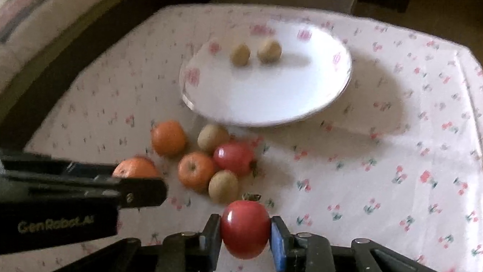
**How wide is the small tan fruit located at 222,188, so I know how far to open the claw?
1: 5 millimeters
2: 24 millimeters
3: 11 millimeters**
2

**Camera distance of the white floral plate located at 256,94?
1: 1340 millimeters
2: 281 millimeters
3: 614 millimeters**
2

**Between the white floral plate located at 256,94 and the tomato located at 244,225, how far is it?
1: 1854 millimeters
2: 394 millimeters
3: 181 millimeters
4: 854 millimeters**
3

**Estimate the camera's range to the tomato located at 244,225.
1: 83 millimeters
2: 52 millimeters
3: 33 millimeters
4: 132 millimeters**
4

